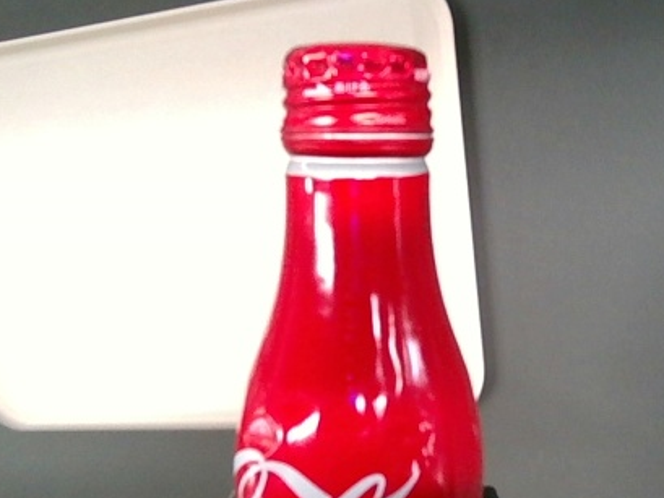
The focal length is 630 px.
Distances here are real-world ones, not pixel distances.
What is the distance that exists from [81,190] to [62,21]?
10.6cm

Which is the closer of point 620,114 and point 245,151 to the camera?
point 620,114

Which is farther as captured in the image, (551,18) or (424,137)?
(551,18)

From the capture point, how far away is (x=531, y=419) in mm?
371

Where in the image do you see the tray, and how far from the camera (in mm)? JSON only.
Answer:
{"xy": [116, 221], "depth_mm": 437}

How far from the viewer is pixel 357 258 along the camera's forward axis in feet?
0.343

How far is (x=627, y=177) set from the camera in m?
0.337

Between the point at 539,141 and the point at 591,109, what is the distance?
3.2 centimetres

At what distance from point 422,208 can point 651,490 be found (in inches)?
13.42

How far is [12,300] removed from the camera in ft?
1.553

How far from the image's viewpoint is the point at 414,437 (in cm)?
10.3

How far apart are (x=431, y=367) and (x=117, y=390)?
0.400m

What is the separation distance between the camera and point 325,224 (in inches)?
4.17

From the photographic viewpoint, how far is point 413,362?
0.105 meters

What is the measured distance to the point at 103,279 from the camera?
447mm

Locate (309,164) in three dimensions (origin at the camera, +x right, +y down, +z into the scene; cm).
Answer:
(-0.4, -1.4, 10.8)

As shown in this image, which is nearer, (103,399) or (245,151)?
(245,151)

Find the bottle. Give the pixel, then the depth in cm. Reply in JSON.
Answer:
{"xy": [359, 398], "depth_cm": 10.2}

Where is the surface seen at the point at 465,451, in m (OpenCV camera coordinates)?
(0.024, 0.037, 0.109)
